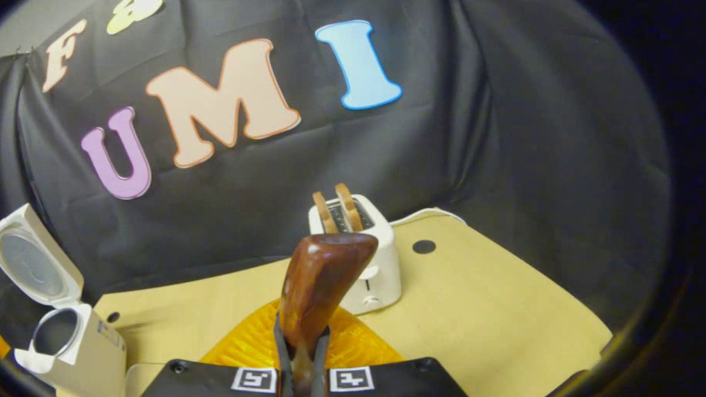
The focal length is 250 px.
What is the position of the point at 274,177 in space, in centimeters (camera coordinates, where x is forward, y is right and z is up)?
(62.0, -20.4, 6.3)

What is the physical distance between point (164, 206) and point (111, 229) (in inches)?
9.82

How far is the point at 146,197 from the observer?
51.6 cm

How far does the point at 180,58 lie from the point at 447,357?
93.4cm

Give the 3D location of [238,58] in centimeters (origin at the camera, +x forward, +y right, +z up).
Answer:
(50.4, -28.0, 42.7)

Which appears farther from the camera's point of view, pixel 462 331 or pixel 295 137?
pixel 295 137

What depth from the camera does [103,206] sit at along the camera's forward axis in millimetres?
466

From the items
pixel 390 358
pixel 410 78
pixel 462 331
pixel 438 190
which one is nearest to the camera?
pixel 390 358

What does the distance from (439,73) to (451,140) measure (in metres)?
0.240

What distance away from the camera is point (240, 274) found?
0.548 meters

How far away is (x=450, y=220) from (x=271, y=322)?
0.625 metres

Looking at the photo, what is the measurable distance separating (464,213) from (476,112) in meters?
0.384

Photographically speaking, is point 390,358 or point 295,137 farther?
point 295,137

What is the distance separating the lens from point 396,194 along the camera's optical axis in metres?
0.715

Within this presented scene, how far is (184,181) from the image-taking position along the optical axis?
0.543m

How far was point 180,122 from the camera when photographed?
0.494 metres

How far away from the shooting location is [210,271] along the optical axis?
63.0cm

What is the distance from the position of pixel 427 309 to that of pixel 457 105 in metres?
0.658

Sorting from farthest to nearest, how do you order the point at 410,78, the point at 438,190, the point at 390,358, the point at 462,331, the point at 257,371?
1. the point at 438,190
2. the point at 410,78
3. the point at 462,331
4. the point at 390,358
5. the point at 257,371

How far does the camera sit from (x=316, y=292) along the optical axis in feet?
0.265

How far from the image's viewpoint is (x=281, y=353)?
0.247 ft

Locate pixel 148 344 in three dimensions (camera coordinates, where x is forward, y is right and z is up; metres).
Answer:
(0.294, -0.408, -0.366)

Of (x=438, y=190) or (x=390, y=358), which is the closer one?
(x=390, y=358)
